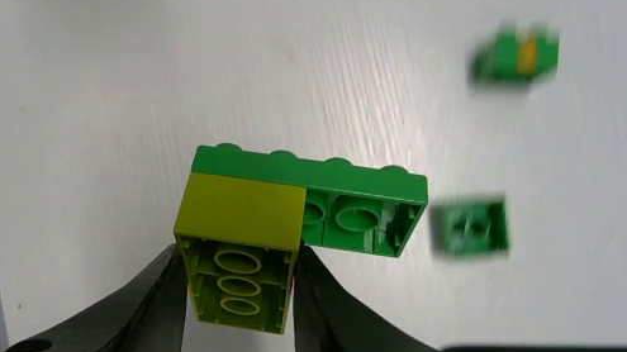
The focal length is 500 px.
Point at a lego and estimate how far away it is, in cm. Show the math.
Pixel: (238, 226)
Endpoints: (177, 244), (294, 261)
Size in pixels = √((294 − 177)² + (261 − 244)²) = 118 px
True size ≈ 3.1 cm
Depth = focal length × true size / size in pixels = 500 × 3.1 / 118 = 13.1 cm
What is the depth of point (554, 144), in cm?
28.9
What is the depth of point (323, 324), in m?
0.088
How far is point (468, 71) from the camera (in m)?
0.294
